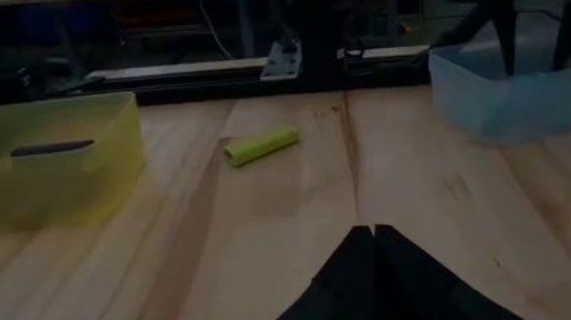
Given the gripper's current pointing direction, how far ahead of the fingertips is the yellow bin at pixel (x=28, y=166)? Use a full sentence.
Moving straight along its axis, the tool tip reaches the level of the yellow bin at pixel (x=28, y=166) after 19.8 cm.
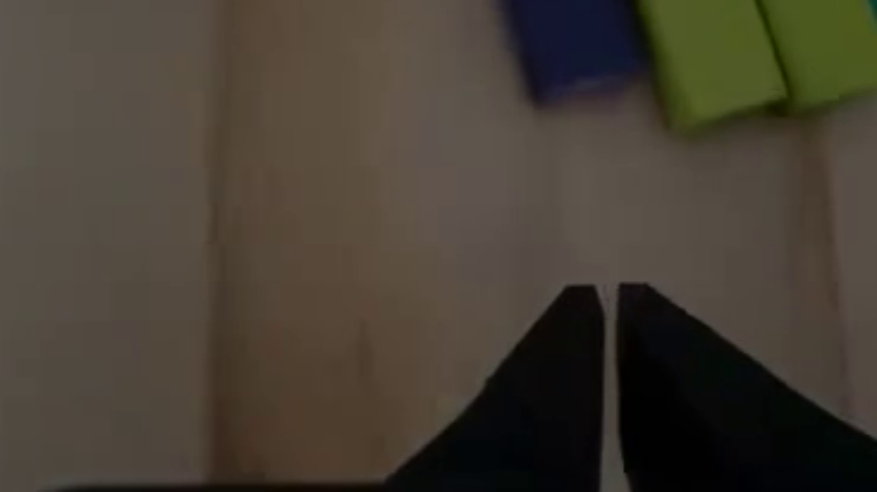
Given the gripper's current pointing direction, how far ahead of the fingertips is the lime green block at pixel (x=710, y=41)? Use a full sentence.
Moving straight along its axis, the tool tip reaches the level of the lime green block at pixel (x=710, y=41) after 7.3 cm.
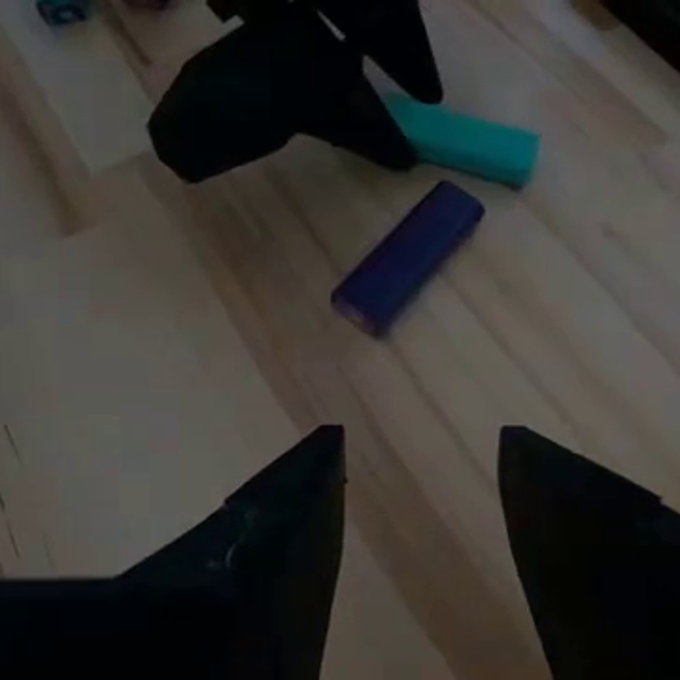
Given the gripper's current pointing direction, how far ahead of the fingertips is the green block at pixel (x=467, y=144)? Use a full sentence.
Moving straight along its axis, the tool tip reaches the level of the green block at pixel (x=467, y=144) after 19.7 cm.
